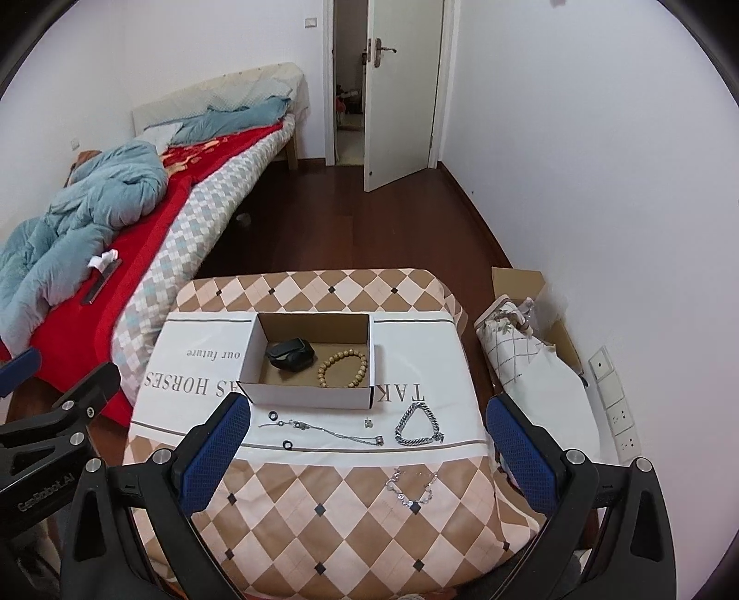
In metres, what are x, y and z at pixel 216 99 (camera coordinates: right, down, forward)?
(-1.169, -1.653, 1.495)

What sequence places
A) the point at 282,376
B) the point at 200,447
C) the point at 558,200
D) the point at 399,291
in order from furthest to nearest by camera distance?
the point at 558,200, the point at 399,291, the point at 282,376, the point at 200,447

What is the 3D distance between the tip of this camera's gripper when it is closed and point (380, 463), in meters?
0.275

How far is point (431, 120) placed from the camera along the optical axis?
1860 mm

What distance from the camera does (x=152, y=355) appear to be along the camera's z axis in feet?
1.430

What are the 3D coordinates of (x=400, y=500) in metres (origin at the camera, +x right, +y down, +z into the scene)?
(0.043, 0.243, 0.313)

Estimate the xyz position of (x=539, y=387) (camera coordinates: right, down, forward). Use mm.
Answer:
(484, 209, 682)

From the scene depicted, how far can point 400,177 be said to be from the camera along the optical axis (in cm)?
202.2

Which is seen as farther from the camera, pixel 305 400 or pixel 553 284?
pixel 553 284

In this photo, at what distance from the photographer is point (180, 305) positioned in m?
0.522

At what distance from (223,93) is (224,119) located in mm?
324

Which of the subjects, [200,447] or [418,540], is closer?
[200,447]

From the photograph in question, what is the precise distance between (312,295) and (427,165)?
2164mm

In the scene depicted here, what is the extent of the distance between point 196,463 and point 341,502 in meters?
0.318

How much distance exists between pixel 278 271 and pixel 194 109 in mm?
1733

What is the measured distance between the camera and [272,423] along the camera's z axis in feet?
1.234

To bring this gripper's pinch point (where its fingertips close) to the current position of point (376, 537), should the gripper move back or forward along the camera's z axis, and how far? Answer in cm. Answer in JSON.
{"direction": "forward", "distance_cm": 14.9}

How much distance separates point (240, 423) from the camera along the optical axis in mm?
96

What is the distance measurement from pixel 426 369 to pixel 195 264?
64.8 cm

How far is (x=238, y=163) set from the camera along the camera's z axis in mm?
1034

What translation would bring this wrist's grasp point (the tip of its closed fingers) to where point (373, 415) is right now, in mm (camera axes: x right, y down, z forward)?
(7, 111, 265)

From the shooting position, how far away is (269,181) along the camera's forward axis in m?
1.969

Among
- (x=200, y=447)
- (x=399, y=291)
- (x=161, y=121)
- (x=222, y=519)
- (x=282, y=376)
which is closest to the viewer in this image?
(x=200, y=447)

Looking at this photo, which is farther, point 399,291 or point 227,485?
point 399,291

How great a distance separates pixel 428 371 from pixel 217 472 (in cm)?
40.1

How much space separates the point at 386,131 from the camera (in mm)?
1594

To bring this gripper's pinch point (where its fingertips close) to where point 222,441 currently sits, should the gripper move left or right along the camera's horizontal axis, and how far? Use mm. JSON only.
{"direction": "left", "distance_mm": 51}
